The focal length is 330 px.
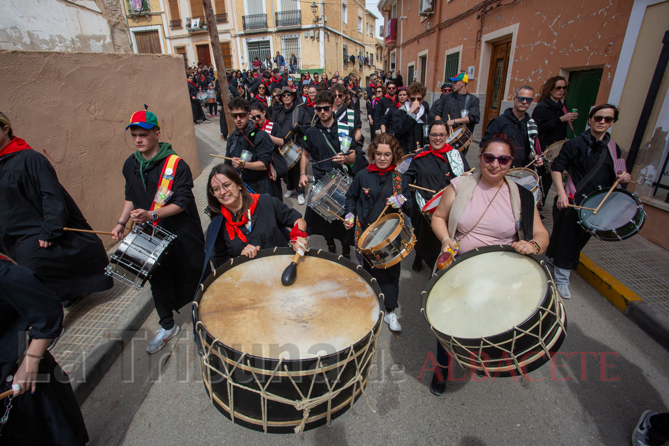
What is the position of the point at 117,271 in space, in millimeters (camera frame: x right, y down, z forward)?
(-1718, 386, 2602)

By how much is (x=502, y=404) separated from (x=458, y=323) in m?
1.12

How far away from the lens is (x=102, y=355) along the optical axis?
2.93 meters

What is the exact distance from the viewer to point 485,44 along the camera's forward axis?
10.6 metres

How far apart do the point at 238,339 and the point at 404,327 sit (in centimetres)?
223

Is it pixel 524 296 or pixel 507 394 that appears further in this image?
pixel 507 394

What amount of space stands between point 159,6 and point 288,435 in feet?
132

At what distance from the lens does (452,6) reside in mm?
12766

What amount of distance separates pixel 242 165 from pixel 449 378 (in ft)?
11.2

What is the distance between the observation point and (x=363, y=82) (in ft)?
155

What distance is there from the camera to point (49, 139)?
417cm

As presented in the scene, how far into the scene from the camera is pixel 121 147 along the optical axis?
17.0 ft

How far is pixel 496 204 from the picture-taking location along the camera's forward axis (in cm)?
241

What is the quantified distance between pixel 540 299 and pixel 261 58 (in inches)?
1442

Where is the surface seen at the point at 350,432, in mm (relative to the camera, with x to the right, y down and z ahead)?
(118, 1503, 2354)

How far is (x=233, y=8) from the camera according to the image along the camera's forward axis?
102 feet

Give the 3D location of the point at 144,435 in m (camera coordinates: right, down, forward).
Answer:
(-1.37, 1.53, 2.37)

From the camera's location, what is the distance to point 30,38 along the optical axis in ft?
14.3

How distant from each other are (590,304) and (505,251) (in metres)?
2.42

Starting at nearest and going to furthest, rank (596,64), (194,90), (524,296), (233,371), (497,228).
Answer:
(233,371) → (524,296) → (497,228) → (596,64) → (194,90)

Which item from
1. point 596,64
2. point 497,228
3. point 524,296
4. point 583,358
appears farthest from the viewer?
point 596,64

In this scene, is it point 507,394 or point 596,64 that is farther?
point 596,64

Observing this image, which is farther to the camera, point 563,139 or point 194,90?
point 194,90
